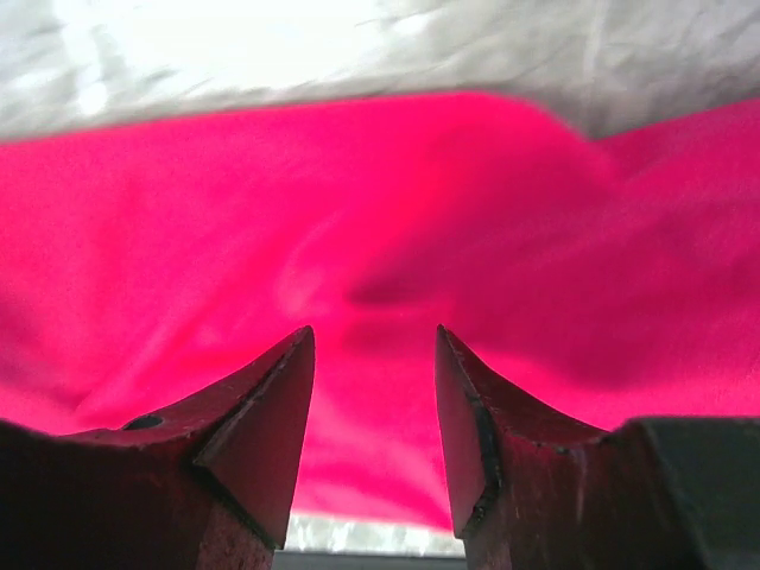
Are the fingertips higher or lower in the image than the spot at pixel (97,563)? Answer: In the image, the fingertips appear higher than the spot at pixel (97,563).
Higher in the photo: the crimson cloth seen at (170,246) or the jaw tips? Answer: In the photo, the crimson cloth seen at (170,246) appears higher than the jaw tips.
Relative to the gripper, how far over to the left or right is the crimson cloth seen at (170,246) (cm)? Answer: About 7.1 centimeters left, I think.
